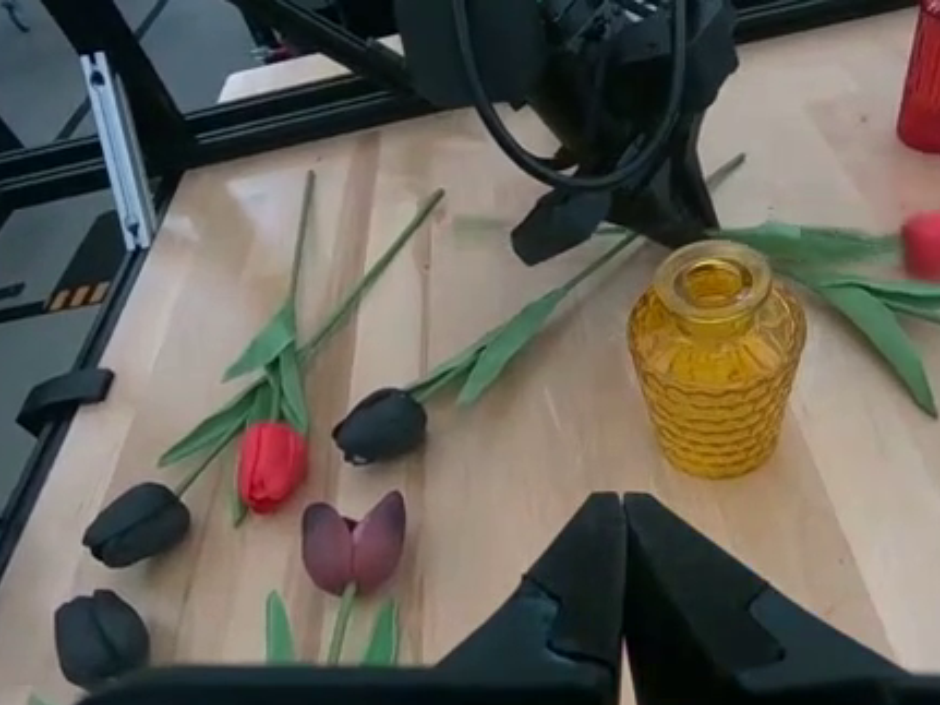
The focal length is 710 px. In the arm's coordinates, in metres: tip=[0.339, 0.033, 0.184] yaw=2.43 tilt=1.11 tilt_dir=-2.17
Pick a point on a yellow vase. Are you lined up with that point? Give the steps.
Yellow vase: at (716, 361)
Where the gripper would land if it went straight down: below the picture
Offset right in the picture ≈ 0.027 m
Offset up in the picture ≈ 0.133 m
Picture right, in the arm's axes = (cos(yaw), sin(yaw)) = (cos(2.43), sin(2.43)) = (-0.757, 0.653)
Picture up, in the arm's axes = (-sin(yaw), cos(yaw)) = (-0.653, -0.757)
Move = offset right * picture right + offset up * picture up = 0.027 * (-0.757, 0.653) + 0.133 * (-0.653, -0.757) = (-0.107, -0.083) m
Target = tip + move = (0.339, 0.033) + (-0.107, -0.083) = (0.232, -0.050) m
Length of the move = sqrt((-0.107)^2 + (-0.083)^2) = 0.135 m
Lined up (within 0.02 m)? 0.135 >= 0.02, so no
